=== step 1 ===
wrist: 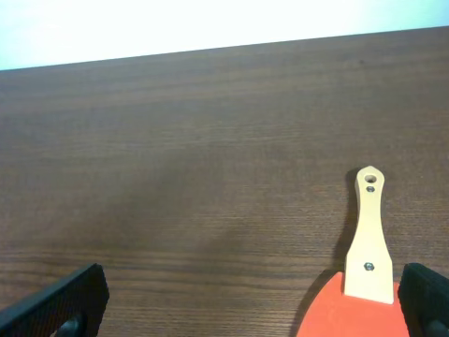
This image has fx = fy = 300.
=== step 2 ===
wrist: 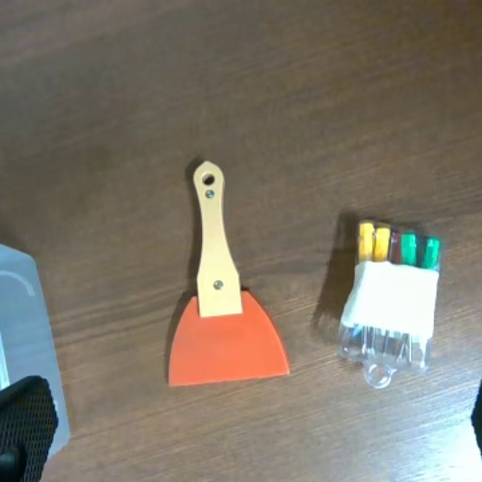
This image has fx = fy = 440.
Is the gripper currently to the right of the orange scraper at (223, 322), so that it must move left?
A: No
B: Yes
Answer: B
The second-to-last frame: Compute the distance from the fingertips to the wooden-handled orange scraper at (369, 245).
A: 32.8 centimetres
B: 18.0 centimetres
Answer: B
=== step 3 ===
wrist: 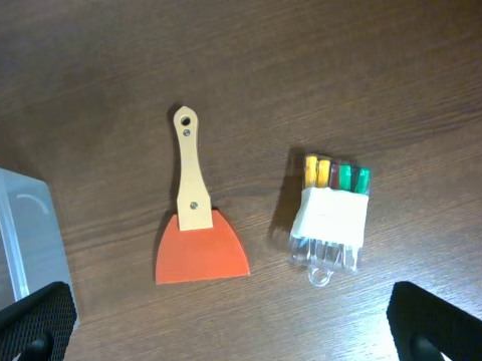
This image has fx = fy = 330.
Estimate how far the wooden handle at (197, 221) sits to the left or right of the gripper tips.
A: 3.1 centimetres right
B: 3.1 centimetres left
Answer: B
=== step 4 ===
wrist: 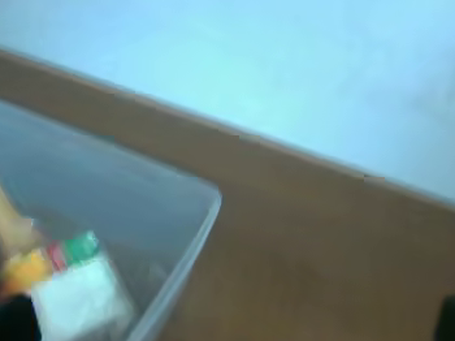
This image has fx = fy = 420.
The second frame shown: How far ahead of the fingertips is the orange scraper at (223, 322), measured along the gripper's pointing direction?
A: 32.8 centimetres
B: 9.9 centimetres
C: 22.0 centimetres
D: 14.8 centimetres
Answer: C
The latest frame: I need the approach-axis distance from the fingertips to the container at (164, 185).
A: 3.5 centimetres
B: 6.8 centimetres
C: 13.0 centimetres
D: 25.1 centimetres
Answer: D
